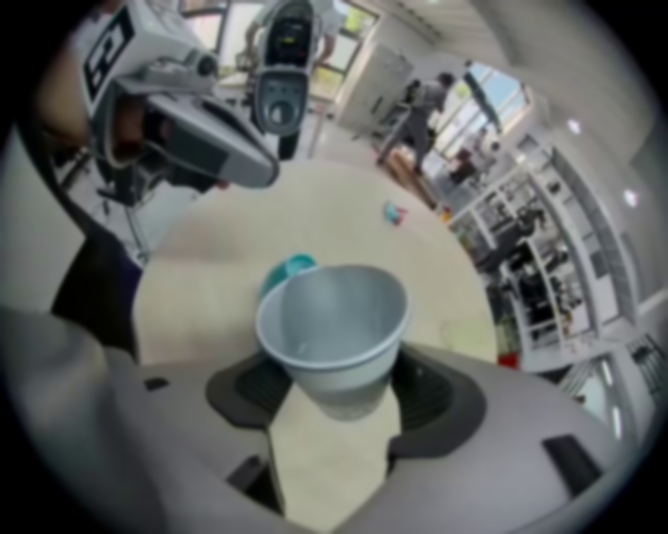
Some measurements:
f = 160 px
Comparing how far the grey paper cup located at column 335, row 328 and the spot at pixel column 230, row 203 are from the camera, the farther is the spot at pixel column 230, row 203.
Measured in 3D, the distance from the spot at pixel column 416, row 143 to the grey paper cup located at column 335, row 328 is 283 cm.
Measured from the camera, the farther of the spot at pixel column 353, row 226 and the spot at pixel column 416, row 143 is the spot at pixel column 416, row 143.
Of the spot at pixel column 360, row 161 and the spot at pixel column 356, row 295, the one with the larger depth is the spot at pixel column 360, row 161.
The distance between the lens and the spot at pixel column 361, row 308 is 10 cm.
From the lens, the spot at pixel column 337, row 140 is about 236 cm away.
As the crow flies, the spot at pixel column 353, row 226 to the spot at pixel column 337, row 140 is 293 cm.
